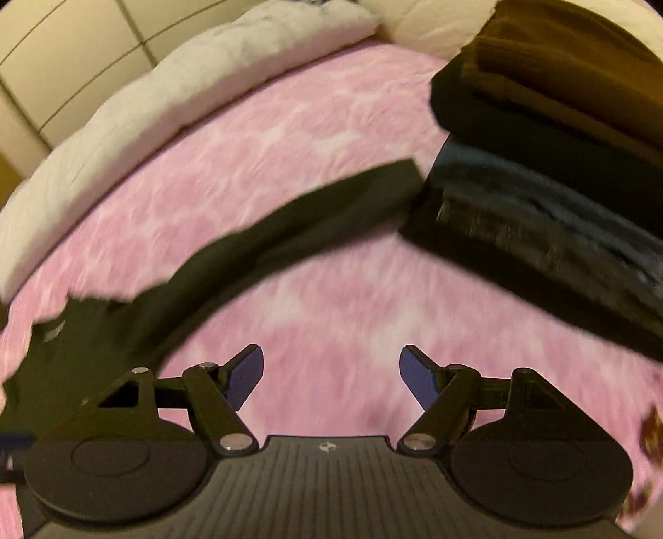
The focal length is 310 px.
true distance the garment at (248, 248) to the pale quilted pillow at (165, 103): 20.6 inches
the pale quilted pillow at (165, 103) or the garment at (248, 248) farther away: the pale quilted pillow
the spot at (422, 106) depth from viewpoint: 17.5 inches
camera-nearest of the spot at (337, 501) and the spot at (435, 151): the spot at (337, 501)
